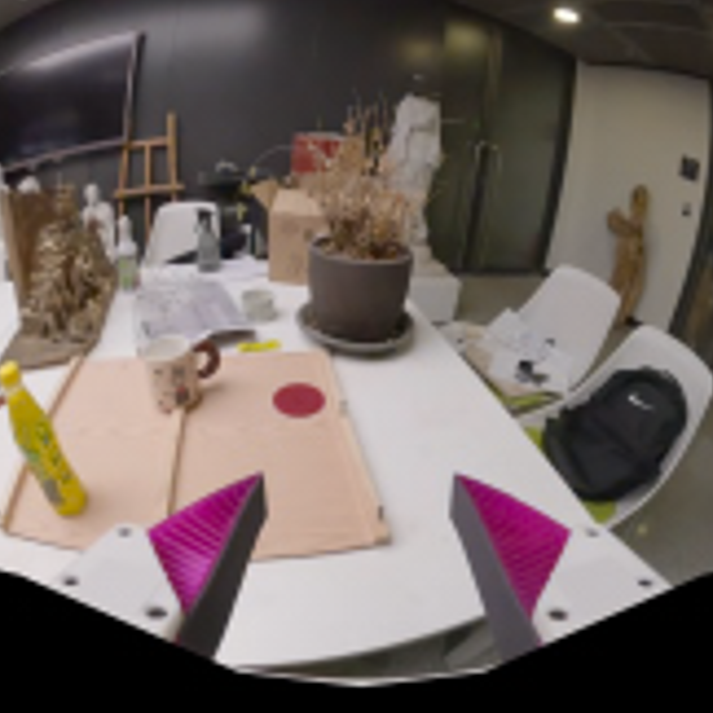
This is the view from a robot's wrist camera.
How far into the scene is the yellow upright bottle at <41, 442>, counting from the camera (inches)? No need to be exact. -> 13in
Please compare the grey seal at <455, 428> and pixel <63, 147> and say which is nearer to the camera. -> not in frame
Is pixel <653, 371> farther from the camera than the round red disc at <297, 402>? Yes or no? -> yes
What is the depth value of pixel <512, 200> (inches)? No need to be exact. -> 136in
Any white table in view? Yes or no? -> yes
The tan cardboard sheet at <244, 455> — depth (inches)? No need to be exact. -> 22in
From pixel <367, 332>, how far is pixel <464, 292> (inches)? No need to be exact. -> 108in
